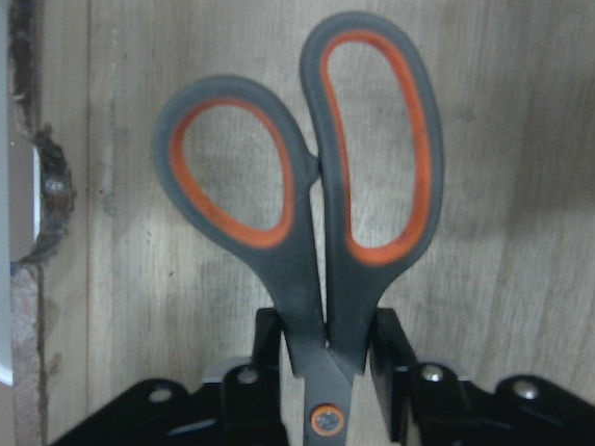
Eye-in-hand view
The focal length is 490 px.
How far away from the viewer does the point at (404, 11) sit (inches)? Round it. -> 8 inches
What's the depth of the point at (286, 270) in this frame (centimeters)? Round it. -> 14 centimeters
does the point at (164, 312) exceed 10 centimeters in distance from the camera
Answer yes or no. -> yes
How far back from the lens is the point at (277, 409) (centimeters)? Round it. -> 9 centimeters
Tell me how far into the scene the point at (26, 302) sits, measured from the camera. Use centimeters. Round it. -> 16 centimeters
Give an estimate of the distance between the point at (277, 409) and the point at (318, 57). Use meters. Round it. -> 0.09 meters
